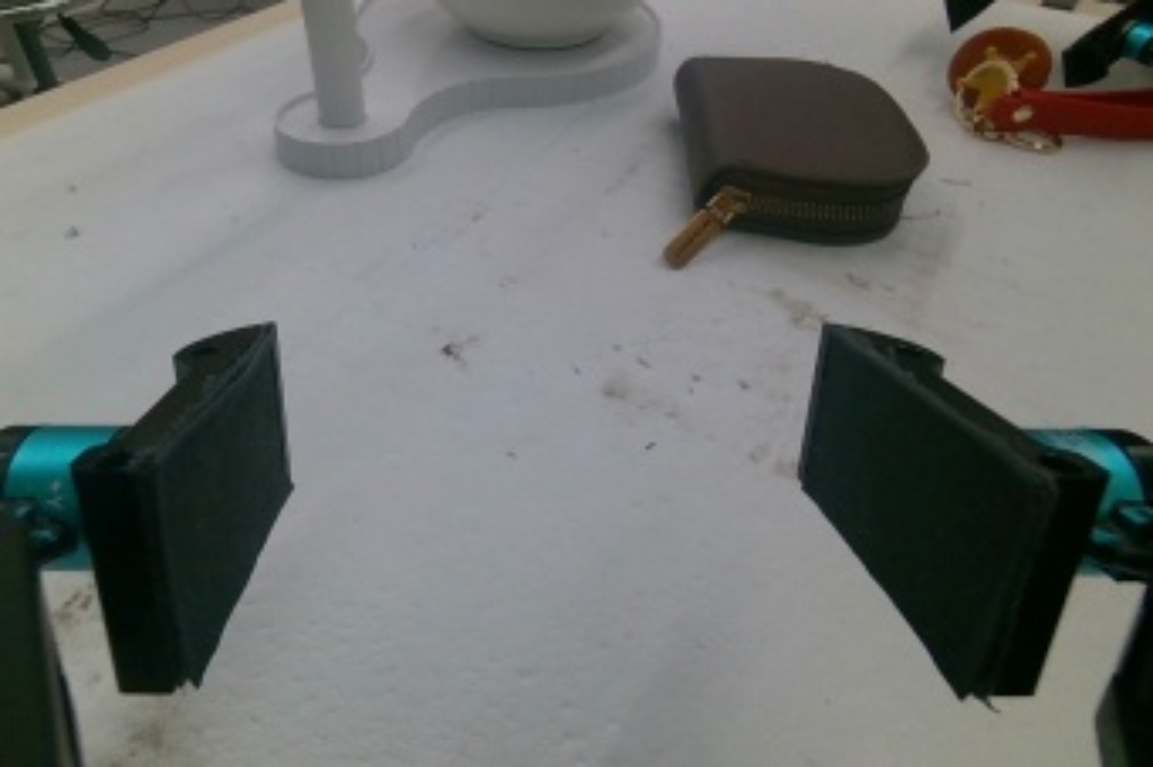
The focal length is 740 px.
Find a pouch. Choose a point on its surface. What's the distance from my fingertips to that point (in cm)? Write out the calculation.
Where the fingertips would meet: pixel (542, 410), depth ≈ 11.4 cm
Pouch: pixel (806, 150), depth ≈ 27.0 cm
Forward = object depth − fingertip depth = 27.0 − 11.4 = 15.6 cm
Right of the fingertips ≈ 11.1 cm
Down from the fingertips ≈ -8.6 cm
Straight-line distance = √(forward² + right² + down²) = √(15.6² + 11.1² + (-8.6)²) = 21.0 cm
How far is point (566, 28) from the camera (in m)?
0.350
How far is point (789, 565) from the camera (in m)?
0.174
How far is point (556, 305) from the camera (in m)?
0.244
